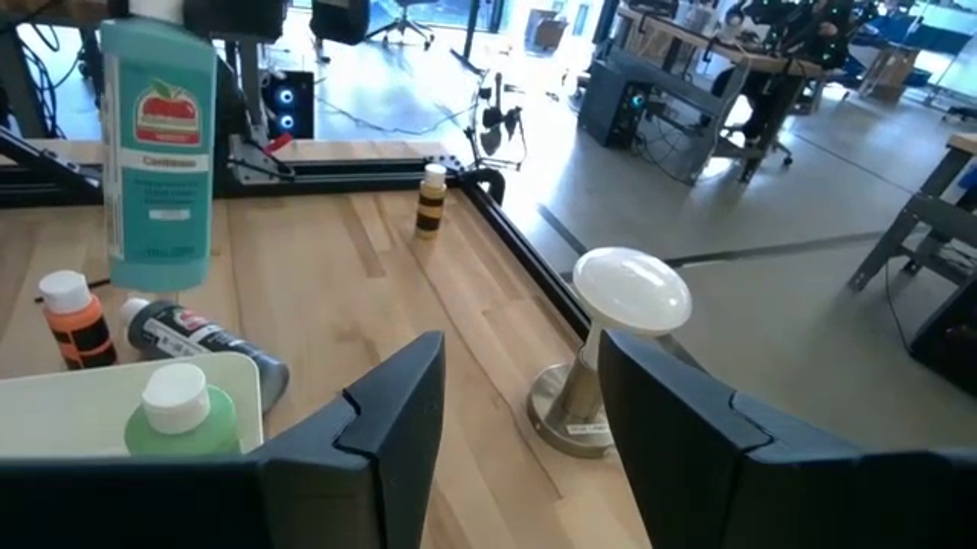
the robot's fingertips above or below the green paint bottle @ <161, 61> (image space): Below.
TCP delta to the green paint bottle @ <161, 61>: Left 16.7 centimeters / up 6.6 centimeters / forward 16.1 centimeters.
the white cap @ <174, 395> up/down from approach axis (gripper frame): Down 8.2 centimeters.
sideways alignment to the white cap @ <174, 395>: Left 15.8 centimeters.
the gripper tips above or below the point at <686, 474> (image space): Above.
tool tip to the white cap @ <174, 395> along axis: 10.2 centimeters.
